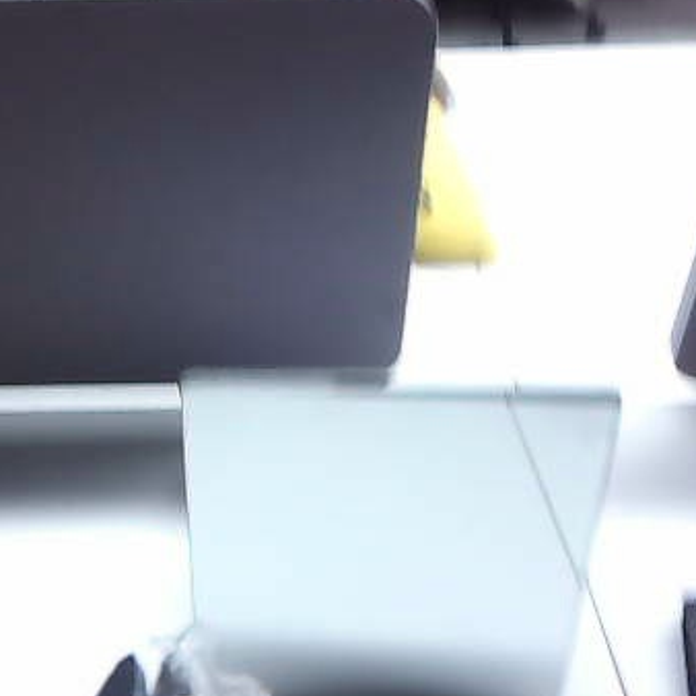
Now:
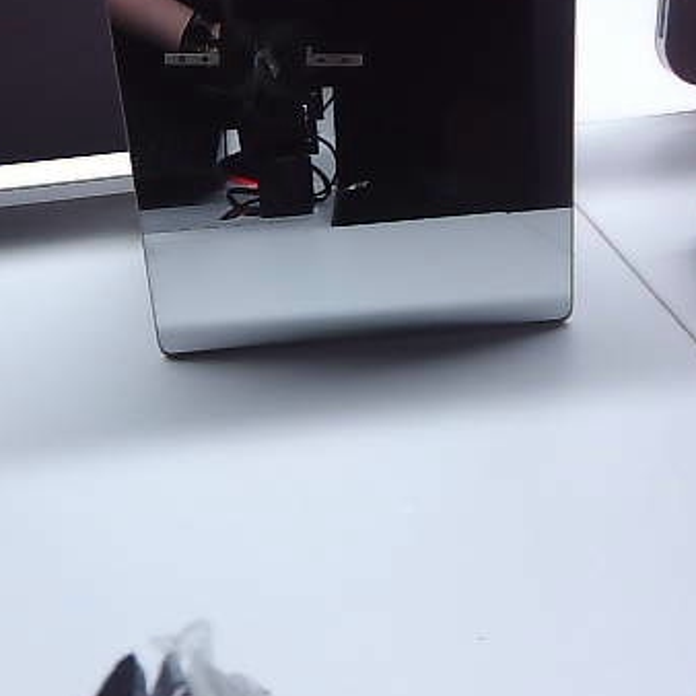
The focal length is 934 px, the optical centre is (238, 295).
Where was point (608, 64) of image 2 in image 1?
[622, 300]
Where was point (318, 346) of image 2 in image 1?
out of view
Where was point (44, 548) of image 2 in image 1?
out of view
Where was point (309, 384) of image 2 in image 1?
out of view
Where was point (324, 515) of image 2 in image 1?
out of view
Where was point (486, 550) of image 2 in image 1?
out of view
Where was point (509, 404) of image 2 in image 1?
out of view
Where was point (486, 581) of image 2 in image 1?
out of view
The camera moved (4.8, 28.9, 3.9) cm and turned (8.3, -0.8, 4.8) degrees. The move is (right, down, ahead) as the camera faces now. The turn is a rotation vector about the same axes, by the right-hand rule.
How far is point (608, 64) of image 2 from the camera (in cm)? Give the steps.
Match in image 1: (622, 300)
Lens distortion: small
Without the rotation = (622, 300) rotated by (-8.3, 0.8, -4.8) degrees = (646, 403)
Shift in y = 403 - 64 = 339 px
Pixels from centre = 403 - 295 = 108 px
Depth = (focal length · move down - pixels from centre · move ahead) / shift = (934 · 28.9 - 108 · 3.9) / 339 = (26992.6 - 421.2) / 339 = 26571.4 / 339 = 78.4 cm
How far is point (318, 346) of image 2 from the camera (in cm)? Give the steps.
Match in image 1: out of view, so can't triangulate
Estimated depth ≈ 45.1 cm
